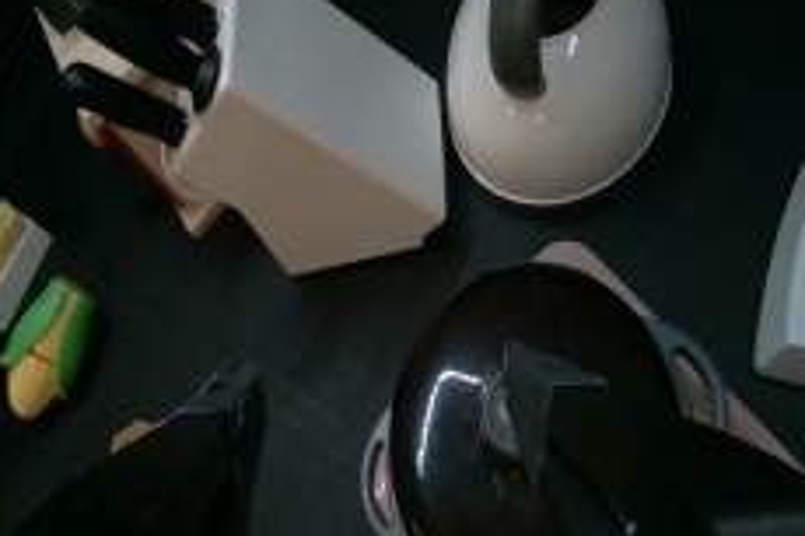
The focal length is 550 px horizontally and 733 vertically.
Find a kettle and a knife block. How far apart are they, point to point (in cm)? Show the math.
Kettle: at (561, 57), depth ≈ 26.7 cm
Knife block: at (316, 131), depth ≈ 27.6 cm
Gap across the image ≈ 12.3 cm
Depth gap = 27.6 - 26.7 = 0.9 cm
Distance = √(gap across the image² + depth gap²) = √(12.3² + 0.9²) = 12.3 cm
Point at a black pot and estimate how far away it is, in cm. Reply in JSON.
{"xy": [435, 488], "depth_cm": 22.5}
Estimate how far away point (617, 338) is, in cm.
21.6
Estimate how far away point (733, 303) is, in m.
0.271
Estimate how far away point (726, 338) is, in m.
0.268
